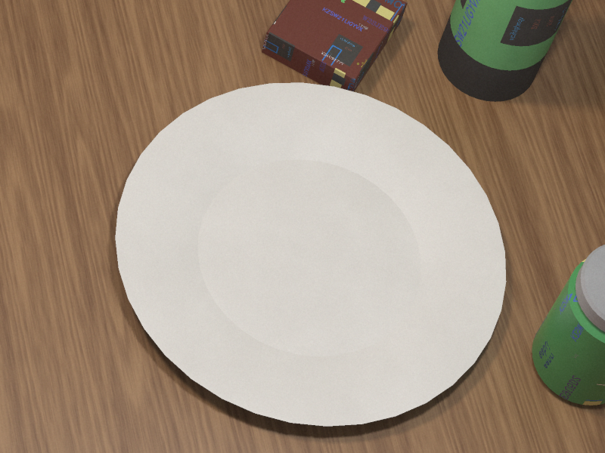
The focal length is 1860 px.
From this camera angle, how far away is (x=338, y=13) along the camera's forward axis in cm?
135.5

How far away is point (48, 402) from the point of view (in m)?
1.186

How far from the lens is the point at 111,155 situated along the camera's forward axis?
1290mm

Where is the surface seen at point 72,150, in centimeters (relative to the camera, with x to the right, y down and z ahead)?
(-15.9, -5.3, 128.7)

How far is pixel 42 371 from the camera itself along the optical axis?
3.927ft

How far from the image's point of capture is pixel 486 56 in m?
1.328

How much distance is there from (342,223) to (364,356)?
0.104 metres

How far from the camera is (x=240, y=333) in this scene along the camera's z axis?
4.036 ft

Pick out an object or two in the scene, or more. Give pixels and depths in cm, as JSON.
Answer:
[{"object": "plate", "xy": [311, 254], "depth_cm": 127.2}]

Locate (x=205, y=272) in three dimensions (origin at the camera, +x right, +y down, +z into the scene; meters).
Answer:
(-0.065, 0.031, 1.250)

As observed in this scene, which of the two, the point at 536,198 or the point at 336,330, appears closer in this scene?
the point at 336,330

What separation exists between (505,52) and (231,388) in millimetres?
321

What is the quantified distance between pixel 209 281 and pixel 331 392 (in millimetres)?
114

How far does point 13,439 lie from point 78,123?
24.4 centimetres

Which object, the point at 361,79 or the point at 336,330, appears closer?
the point at 336,330

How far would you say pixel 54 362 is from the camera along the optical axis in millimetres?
1201

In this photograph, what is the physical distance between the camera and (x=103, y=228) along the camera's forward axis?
1259 mm
